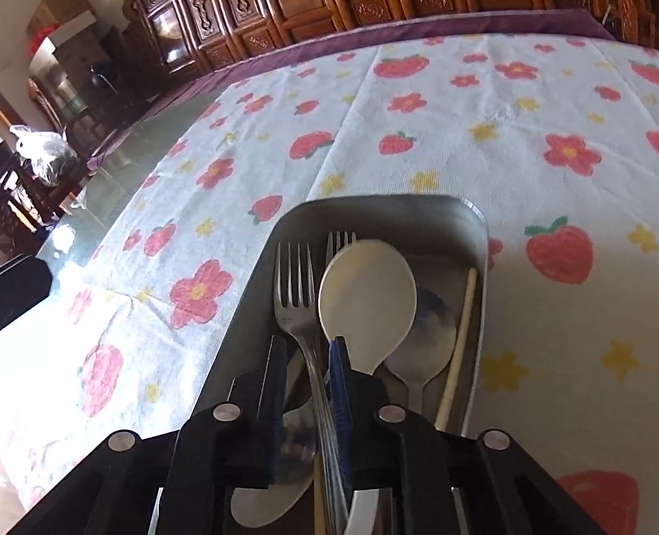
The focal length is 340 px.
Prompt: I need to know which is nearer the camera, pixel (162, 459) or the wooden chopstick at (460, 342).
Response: Pixel (162, 459)

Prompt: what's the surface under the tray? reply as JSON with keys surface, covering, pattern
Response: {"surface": "table", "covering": "white tablecloth", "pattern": "strawberries, red flowers and yellow stars"}

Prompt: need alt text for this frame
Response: Black gripper reaching over a metal tray of forks and spoons on a patterned tablecloth.

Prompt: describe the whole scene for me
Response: A black two-jaw gripper is held over a grey metal tray of utensils, including forks, spoons and a thin wooden stick. The tray sits on a table with a printed white cloth. Carved dark wooden furniture is visible in the background.

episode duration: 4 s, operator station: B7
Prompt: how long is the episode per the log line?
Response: The episode lasts 4 s.

